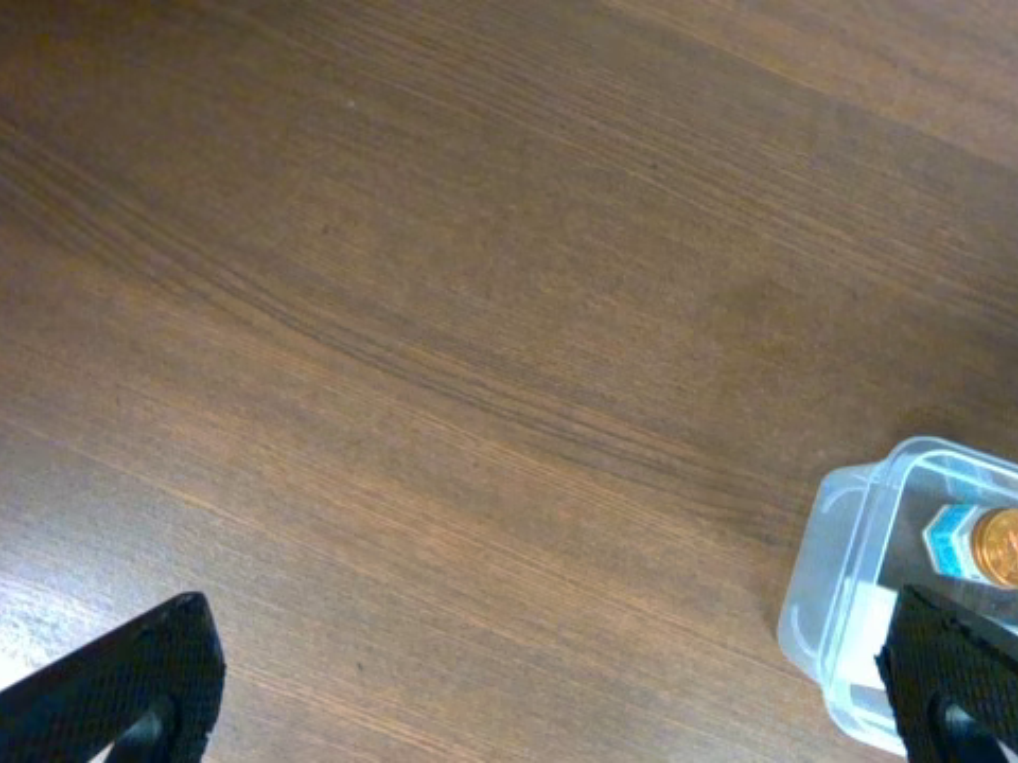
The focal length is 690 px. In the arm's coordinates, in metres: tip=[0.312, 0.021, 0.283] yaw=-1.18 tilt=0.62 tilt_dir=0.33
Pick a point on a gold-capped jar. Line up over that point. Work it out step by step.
Gold-capped jar: pixel (1002, 545)
Where the gripper would land: (534, 527)
Offset right in the image ≈ 0.232 m
Offset up in the image ≈ -0.005 m
Image right, in the arm's axes = (cos(yaw), sin(yaw)) = (cos(-1.18), sin(-1.18)) = (0.381, -0.925)
Image up, in the arm's axes = (-sin(yaw), cos(yaw)) = (0.925, 0.381)
Move = offset right · image right + offset up · image up = 0.232 · (0.381, -0.925) + (-0.005) · (0.925, 0.381) = (0.084, -0.217) m
Target = tip + move = (0.312, 0.021) + (0.084, -0.217) = (0.396, -0.196) m
Length of the move = √(0.084² + (-0.217)²) = 0.233 m
Lined up to begin with (within 0.02 m)? 0.233 ≥ 0.02, so no
